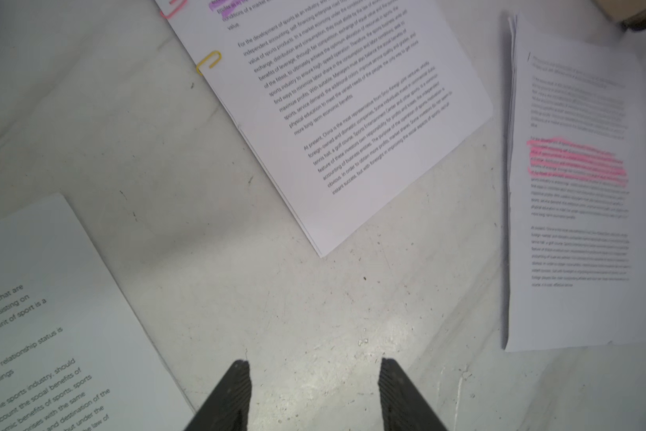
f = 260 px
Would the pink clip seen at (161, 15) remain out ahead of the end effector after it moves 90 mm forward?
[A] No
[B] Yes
B
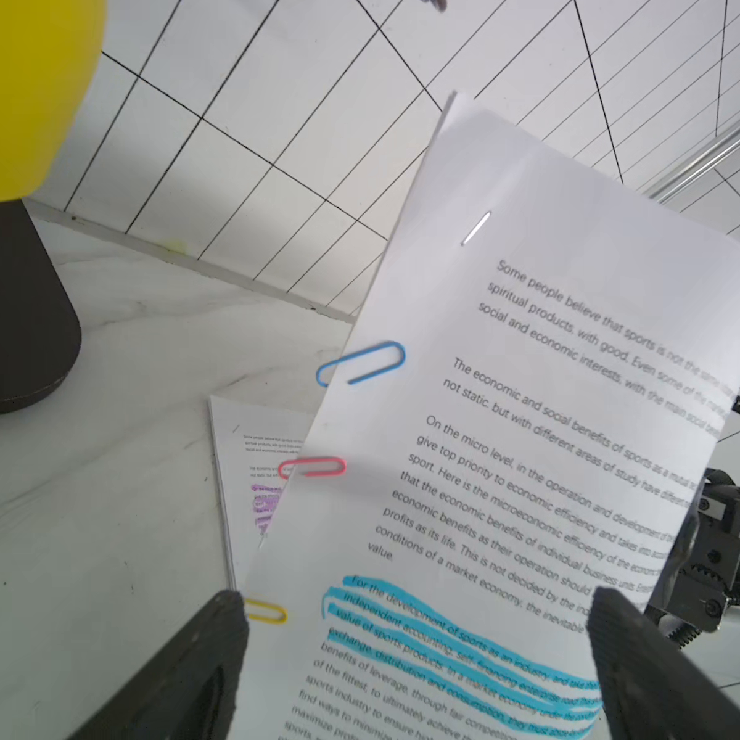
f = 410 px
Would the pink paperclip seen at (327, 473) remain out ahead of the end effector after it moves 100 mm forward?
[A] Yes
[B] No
B
